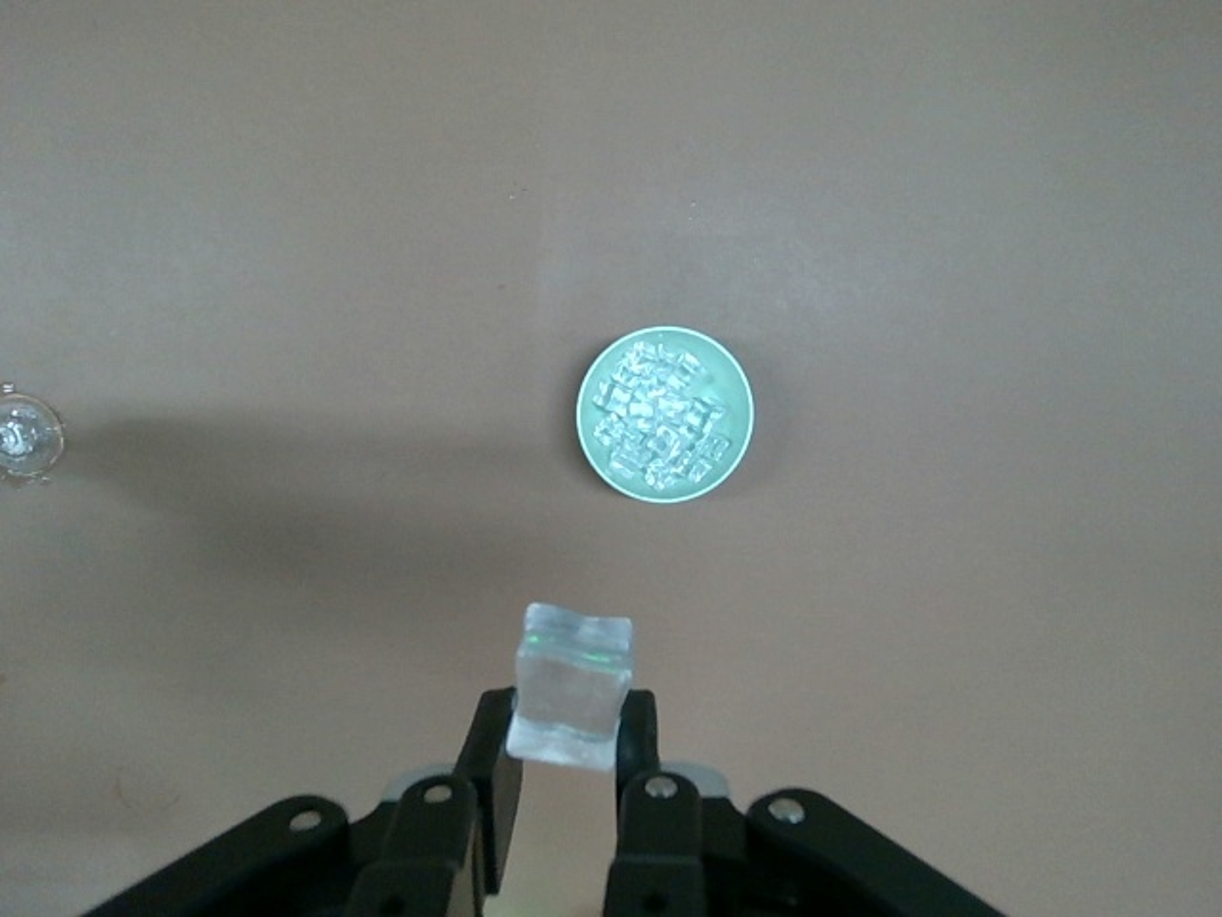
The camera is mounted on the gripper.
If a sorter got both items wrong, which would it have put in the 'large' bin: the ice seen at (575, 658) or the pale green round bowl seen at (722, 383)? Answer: The ice.
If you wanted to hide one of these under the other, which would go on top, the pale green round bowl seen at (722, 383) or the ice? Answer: The pale green round bowl.
